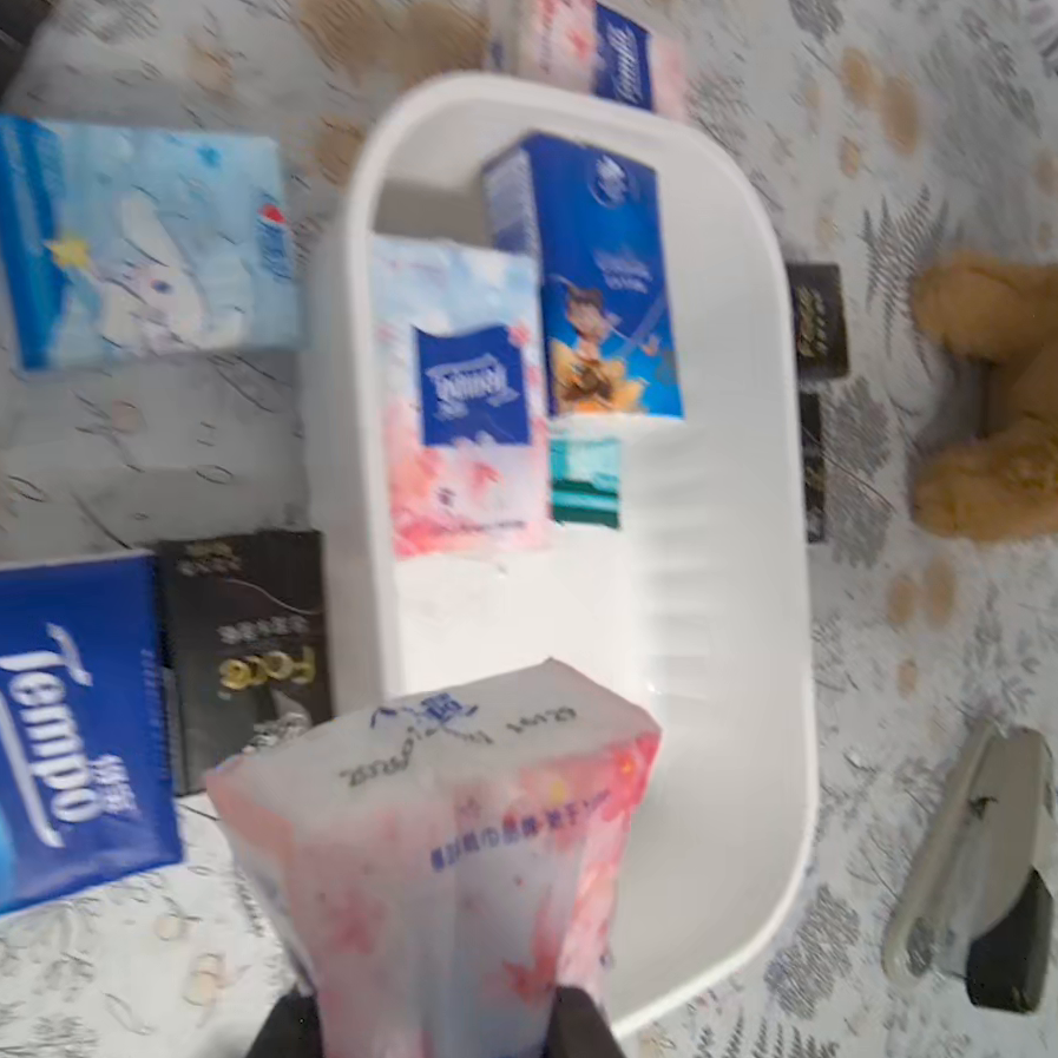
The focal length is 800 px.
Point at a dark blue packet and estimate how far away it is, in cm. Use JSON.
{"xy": [39, 644], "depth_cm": 17.9}
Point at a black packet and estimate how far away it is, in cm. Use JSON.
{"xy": [817, 286], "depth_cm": 34.6}
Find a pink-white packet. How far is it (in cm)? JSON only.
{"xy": [424, 830], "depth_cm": 7.6}
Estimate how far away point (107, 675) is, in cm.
18.7
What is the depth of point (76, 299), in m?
0.186
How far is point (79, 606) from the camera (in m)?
0.184
